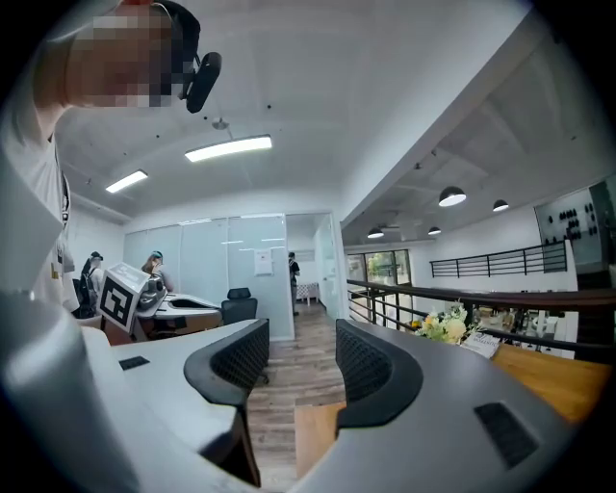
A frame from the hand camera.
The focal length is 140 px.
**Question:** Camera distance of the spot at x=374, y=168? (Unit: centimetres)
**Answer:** Around 150.5 centimetres

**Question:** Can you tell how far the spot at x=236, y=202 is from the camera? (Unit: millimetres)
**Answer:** Around 2666 millimetres

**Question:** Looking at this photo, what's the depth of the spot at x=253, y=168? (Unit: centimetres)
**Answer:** Around 275.7 centimetres

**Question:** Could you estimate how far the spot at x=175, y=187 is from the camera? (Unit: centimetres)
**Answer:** Around 260.0 centimetres

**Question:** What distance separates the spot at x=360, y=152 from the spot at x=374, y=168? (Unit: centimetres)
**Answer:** Around 47.4 centimetres

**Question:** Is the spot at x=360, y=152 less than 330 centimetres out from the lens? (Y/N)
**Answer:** Y

